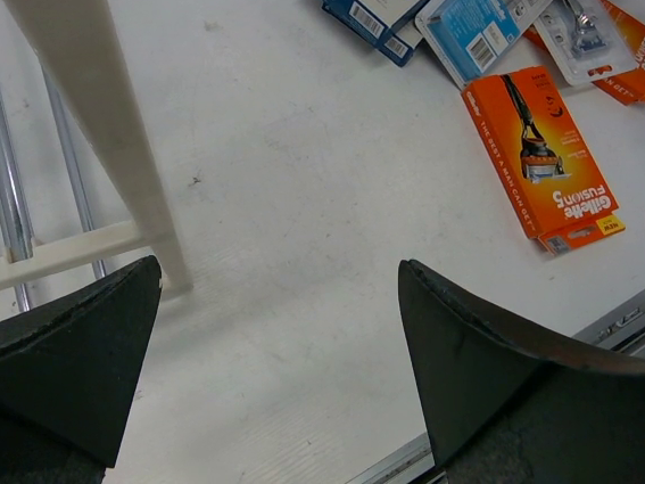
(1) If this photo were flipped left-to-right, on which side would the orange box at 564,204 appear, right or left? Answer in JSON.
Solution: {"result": "left"}
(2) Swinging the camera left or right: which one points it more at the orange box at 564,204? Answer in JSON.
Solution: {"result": "right"}
